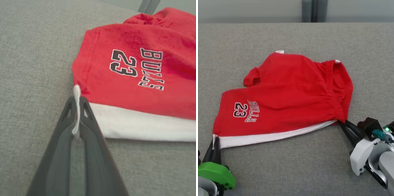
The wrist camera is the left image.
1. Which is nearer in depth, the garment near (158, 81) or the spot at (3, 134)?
The spot at (3, 134).
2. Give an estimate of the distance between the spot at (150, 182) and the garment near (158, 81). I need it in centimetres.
9.8 cm.
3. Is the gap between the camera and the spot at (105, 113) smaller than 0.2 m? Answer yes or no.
Yes.
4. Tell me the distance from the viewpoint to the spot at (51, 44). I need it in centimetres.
16.2 cm.
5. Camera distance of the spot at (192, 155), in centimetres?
13.6 cm.
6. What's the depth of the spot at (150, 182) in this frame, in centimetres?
11.3 cm.
